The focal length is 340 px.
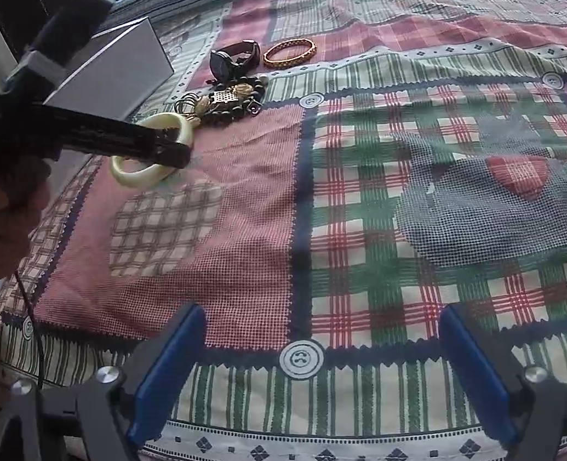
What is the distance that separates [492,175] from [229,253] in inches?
7.03

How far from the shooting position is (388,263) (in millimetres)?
180

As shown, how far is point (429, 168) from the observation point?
0.693ft

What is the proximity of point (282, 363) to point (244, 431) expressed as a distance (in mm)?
42

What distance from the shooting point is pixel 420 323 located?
157 millimetres

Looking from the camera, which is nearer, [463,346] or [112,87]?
[463,346]

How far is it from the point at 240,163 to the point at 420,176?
142mm

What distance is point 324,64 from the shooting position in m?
0.331

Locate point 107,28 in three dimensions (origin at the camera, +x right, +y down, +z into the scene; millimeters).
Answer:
(-453, -481, 637)

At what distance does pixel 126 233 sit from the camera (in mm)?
264

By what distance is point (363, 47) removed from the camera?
0.325 metres

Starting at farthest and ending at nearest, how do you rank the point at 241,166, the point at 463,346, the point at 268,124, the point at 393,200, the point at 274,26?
the point at 274,26 → the point at 268,124 → the point at 241,166 → the point at 393,200 → the point at 463,346

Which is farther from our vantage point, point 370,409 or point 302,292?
point 302,292

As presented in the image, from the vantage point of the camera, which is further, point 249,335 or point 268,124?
point 268,124

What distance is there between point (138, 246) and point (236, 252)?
0.313ft

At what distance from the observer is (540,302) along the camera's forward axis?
0.138 metres

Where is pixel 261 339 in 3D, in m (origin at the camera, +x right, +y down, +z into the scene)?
(-0.013, 0.060, 0.180)

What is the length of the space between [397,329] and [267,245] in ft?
0.302

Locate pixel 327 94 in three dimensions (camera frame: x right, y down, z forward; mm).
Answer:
(40, -128, 296)

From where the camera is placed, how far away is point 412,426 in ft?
0.416

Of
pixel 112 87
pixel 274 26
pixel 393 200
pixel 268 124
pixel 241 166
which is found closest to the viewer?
pixel 393 200

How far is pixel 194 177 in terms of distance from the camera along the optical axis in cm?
27.5

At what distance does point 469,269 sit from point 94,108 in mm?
421
